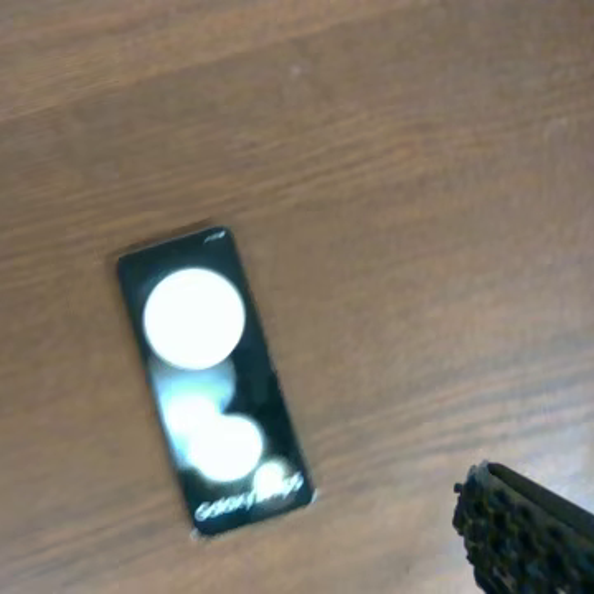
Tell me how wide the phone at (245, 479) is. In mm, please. 69 mm
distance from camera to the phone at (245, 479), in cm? 29.5 cm
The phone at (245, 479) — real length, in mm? 163 mm
